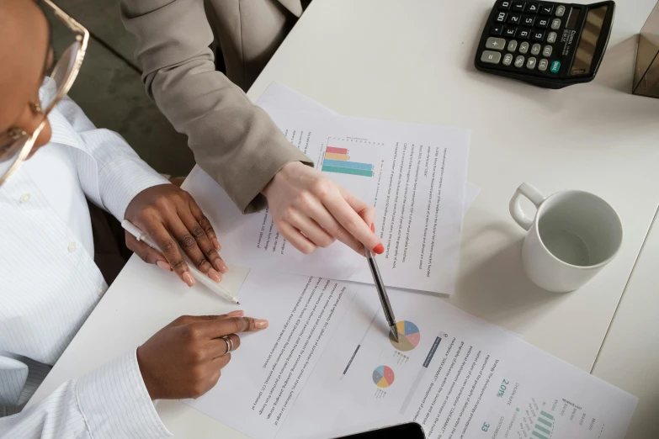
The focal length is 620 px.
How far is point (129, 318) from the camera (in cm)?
65.3
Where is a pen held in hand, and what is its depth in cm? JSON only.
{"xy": [191, 267], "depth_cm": 67.5}
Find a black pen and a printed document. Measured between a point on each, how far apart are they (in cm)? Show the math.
Black pen: pixel (382, 293), depth ≈ 61.4 cm
Printed document: pixel (378, 180), depth ≈ 69.5 cm
Difference across the image ≈ 11.8 cm
Depth difference = 69.5 − 61.4 = 8.1 cm
Straight-line distance = √(difference across the image² + depth difference²) = √(11.8² + 8.1²) = 14.3 cm
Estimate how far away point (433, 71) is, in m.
0.754
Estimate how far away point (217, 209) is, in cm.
70.6
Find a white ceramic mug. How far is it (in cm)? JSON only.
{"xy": [566, 236], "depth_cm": 62.3}
